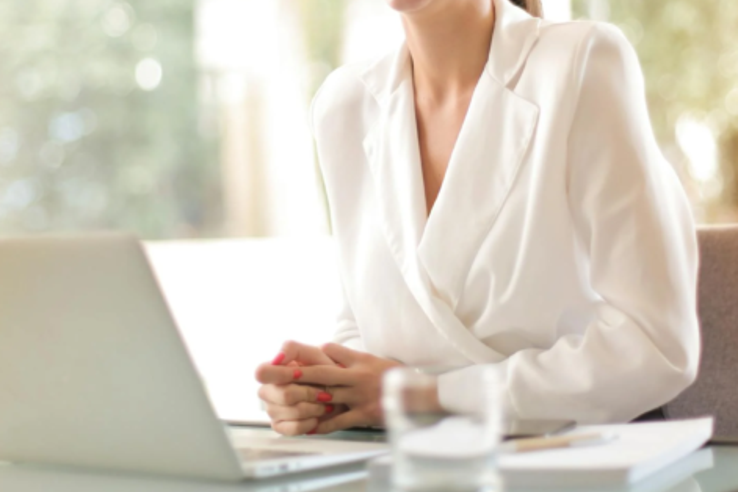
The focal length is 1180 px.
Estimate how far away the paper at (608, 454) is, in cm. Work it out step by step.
Opposite edges: (497, 457), (704, 442)
Physical span across the line of sight ~ 16.4 cm
Span in the image = sqrt((704 - 497)**2 + (457 - 442)**2) = 208 px
Distance = focal length * physical span / span in the image = 1180 * 16.4 / 208 = 93.0 cm
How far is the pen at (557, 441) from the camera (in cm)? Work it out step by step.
Opposite edges: (499, 447), (614, 436)
Physical span across the line of sight ~ 9.8 cm
Span in the image = sqrt((614 - 499)**2 + (447 - 436)**2) = 116 px
Distance = focal length * physical span / span in the image = 1180 * 9.8 / 116 = 99.7 cm
